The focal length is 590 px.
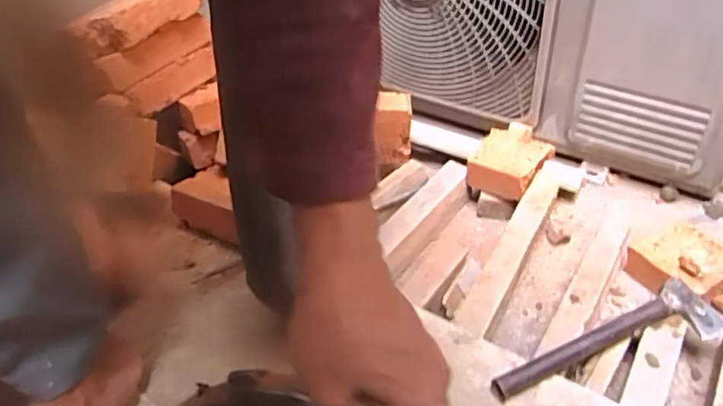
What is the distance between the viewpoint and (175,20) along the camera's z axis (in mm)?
860

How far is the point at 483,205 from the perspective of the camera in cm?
87.6

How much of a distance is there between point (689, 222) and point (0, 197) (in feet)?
2.70

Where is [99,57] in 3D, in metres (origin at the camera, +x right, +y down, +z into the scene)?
(-0.354, -0.199, 0.821)

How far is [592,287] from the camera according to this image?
27.60 inches

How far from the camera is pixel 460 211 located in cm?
88.5

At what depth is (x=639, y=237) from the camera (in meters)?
0.79

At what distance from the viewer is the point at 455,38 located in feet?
3.06

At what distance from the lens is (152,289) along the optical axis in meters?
0.73

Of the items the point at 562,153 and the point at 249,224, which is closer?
the point at 249,224

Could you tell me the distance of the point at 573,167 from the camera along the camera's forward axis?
92.3 centimetres

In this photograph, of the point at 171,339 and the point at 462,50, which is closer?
the point at 171,339

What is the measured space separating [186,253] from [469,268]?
36.0cm

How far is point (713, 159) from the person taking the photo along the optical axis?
0.81 meters

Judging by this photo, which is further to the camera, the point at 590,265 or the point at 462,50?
the point at 462,50

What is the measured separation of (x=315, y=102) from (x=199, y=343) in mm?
459

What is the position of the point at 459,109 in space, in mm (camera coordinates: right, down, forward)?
(169, -162, 1005)

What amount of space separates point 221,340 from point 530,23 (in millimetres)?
600

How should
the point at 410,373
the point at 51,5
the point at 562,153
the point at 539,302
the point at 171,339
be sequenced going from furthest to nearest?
the point at 562,153
the point at 51,5
the point at 539,302
the point at 171,339
the point at 410,373

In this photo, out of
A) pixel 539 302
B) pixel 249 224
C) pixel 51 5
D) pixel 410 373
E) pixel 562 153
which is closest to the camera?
pixel 410 373

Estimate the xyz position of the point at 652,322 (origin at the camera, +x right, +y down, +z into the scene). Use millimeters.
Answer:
(328, 134, 655)

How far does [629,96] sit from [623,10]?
0.13m

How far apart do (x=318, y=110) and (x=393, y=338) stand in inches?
4.44
